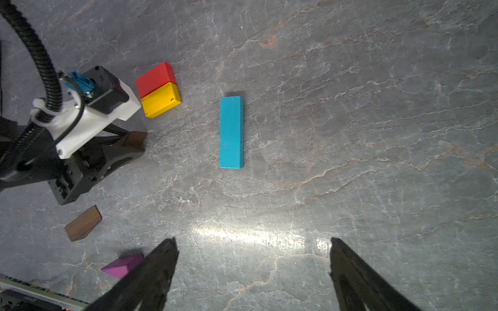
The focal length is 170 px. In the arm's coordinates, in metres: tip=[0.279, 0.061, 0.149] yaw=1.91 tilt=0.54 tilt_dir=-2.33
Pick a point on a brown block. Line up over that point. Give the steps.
Brown block: pixel (80, 227)
Going straight down, the gripper lands at: (277, 195)
Offset right in the image ≈ -0.344 m
Offset up in the image ≈ -0.073 m
Image right, in the arm's axes = (cos(yaw), sin(yaw)) = (cos(1.91), sin(1.91)) = (-0.333, 0.943)
Image up, in the arm's axes = (-sin(yaw), cos(yaw)) = (-0.943, -0.333)
Move = offset right * image right + offset up * image up = -0.344 * (-0.333, 0.943) + (-0.073) * (-0.943, -0.333) = (0.183, -0.300) m
Target = tip + move = (0.279, 0.061) + (0.183, -0.300) = (0.462, -0.239) m
Distance to move = sqrt(0.183^2 + (-0.300)^2) = 0.351 m
Lined up already (within 0.02 m)? 0.351 >= 0.02, so no
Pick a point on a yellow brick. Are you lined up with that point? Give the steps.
Yellow brick: pixel (163, 98)
Going straight down, the gripper lands at: (277, 195)
Offset right in the image ≈ -0.167 m
Offset up in the image ≈ 0.126 m
Image right, in the arm's axes = (cos(yaw), sin(yaw)) = (cos(1.91), sin(1.91)) = (-0.333, 0.943)
Image up, in the arm's axes = (-sin(yaw), cos(yaw)) = (-0.943, -0.333)
Move = offset right * image right + offset up * image up = -0.167 * (-0.333, 0.943) + 0.126 * (-0.943, -0.333) = (-0.063, -0.199) m
Target = tip + move = (0.279, 0.061) + (-0.063, -0.199) = (0.216, -0.138) m
Distance to move = sqrt((-0.063)^2 + (-0.199)^2) = 0.209 m
Lined up (within 0.02 m)? 0.209 >= 0.02, so no
